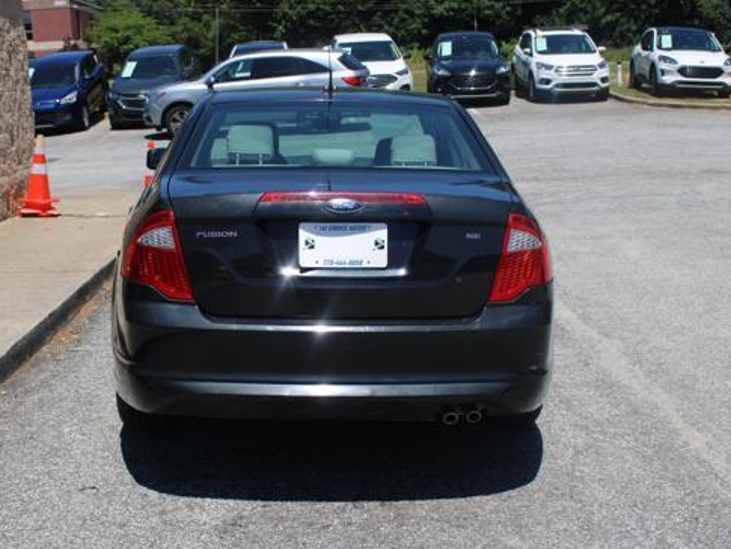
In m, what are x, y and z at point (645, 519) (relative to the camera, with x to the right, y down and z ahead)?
(1.07, 0.94, 4.18)

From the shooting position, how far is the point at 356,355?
4009mm

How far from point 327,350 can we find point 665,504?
1497mm

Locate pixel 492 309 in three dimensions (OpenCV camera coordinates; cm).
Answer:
(48, 13, 412)

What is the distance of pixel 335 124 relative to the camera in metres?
5.03

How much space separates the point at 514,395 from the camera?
4.17 meters

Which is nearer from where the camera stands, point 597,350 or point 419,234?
point 419,234

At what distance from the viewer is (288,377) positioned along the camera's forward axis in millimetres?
4009

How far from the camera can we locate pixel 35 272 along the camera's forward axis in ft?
27.1

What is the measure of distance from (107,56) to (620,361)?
69.2 metres

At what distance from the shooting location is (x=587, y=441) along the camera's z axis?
5.00 m

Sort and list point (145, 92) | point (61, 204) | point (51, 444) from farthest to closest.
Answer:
point (145, 92) → point (61, 204) → point (51, 444)

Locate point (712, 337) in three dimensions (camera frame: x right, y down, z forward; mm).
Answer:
(2160, 389, 6801)

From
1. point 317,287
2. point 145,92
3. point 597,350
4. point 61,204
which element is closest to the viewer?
point 317,287

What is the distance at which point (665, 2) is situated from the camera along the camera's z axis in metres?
62.4

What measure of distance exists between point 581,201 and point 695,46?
17.0 metres

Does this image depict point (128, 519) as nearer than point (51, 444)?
Yes

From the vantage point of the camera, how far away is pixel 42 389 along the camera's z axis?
5.72m

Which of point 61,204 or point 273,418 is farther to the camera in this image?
point 61,204

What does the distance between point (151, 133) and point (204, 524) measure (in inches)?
791

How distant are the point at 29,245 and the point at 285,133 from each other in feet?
17.0

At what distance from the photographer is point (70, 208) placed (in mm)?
11930

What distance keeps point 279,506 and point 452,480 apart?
2.52ft
